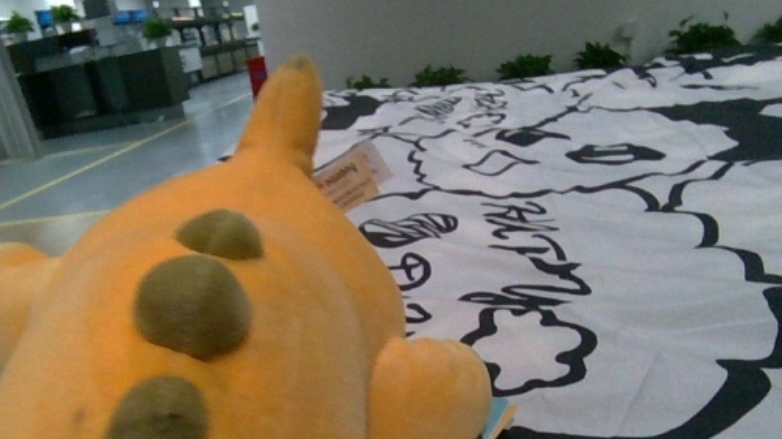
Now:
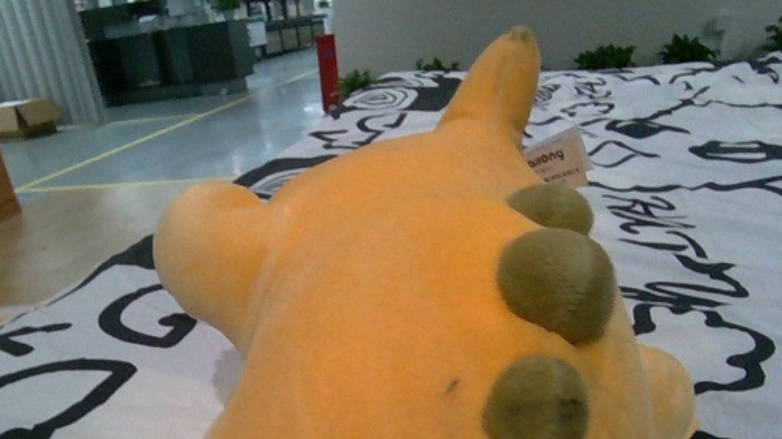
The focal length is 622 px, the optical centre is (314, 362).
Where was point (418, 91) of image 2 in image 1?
[328, 110]
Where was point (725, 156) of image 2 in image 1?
[597, 159]
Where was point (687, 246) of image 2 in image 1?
[549, 248]
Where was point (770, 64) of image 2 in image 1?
[650, 69]
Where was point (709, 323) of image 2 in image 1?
[544, 322]
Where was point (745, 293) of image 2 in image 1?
[588, 290]
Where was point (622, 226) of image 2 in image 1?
[494, 233]
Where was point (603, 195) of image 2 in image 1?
[482, 203]
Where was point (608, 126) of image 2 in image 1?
[497, 136]
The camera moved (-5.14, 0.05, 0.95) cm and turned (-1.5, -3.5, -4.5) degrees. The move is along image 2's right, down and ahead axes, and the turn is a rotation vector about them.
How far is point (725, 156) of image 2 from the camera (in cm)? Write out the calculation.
Same point in image 1: (597, 159)
Lens distortion: small
Without the rotation = (597, 159) rotated by (1.5, 3.5, 4.5) degrees = (663, 159)
Disparity in x = 663 - 725 = -62 px
Pixels from centre = 663 - 314 = 349 px
Depth = (focal length * move right - pixels from centre * move ahead) / disparity = (622 * (-5.14) - 349 * 0.95) / (-62) = (-3197.08 - 331.55) / (-62) = -3528.63 / (-62) = 56.9 cm
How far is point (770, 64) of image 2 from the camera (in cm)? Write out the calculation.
Same point in image 1: (650, 69)
Lens distortion: small
Without the rotation = (650, 69) rotated by (1.5, 3.5, 4.5) degrees = (730, 68)
Disparity in x = 730 - 770 = -40 px
Pixels from centre = 730 - 314 = 416 px
Depth = (focal length * move right - pixels from centre * move ahead) / disparity = (622 * (-5.14) - 416 * 0.95) / (-40) = (-3197.08 - 395.2) / (-40) = -3592.28 / (-40) = 89.8 cm
